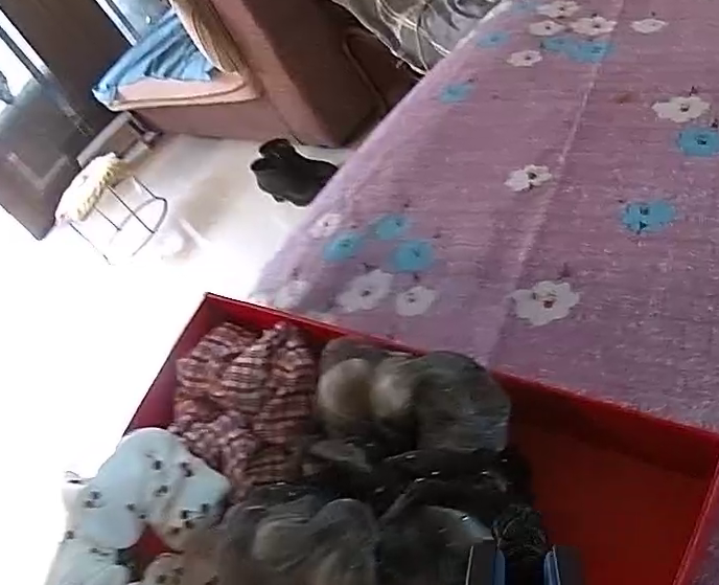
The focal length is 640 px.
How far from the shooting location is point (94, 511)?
211mm

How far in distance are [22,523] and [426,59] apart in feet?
5.89

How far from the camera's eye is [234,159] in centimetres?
235.8

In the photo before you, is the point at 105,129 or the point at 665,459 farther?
the point at 105,129

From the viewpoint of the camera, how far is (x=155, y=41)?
2.63 metres

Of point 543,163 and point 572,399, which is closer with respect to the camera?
point 572,399

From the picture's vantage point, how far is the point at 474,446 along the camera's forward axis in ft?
0.57

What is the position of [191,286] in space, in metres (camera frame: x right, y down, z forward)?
(-0.527, -0.031, 1.968)

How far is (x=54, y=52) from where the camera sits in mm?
2968

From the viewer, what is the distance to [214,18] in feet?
5.50

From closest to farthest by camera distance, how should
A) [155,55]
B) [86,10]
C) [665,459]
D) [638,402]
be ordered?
[665,459], [638,402], [155,55], [86,10]

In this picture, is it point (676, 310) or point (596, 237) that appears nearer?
point (676, 310)

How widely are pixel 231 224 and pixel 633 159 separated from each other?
1868 mm

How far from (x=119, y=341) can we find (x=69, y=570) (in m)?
1.95

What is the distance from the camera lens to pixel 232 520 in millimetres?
183

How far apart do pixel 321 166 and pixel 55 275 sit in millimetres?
1543

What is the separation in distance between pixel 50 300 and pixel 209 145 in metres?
0.94

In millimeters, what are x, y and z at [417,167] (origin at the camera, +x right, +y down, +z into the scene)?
(29, -67, 343)

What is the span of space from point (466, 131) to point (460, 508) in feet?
0.76

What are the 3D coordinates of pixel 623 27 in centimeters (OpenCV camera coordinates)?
(15.1, -17.0, 35.1)

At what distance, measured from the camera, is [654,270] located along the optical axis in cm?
23.3

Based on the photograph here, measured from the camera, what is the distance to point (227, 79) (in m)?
1.90

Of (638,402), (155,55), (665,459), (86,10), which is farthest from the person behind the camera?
(86,10)
